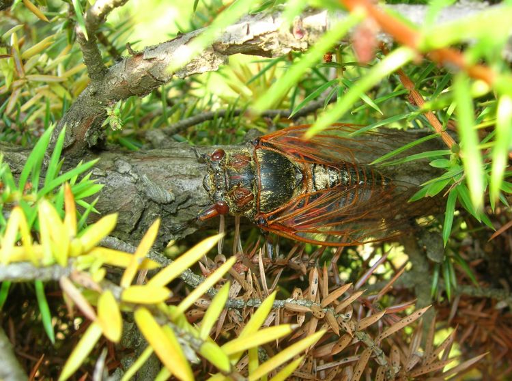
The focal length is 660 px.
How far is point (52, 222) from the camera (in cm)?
8.5
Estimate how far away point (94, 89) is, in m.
0.12
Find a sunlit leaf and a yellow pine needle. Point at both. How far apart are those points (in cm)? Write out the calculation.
Sunlit leaf: at (470, 140), depth ≈ 7.3 cm
Yellow pine needle: at (257, 339), depth ≈ 8.9 cm
Gap across the image ≈ 3.5 cm
Depth gap = 8.9 - 7.3 = 1.6 cm
Straight-line distance = √(gap across the image² + depth gap²) = √(3.5² + 1.6²) = 3.8 cm
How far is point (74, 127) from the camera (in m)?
0.13
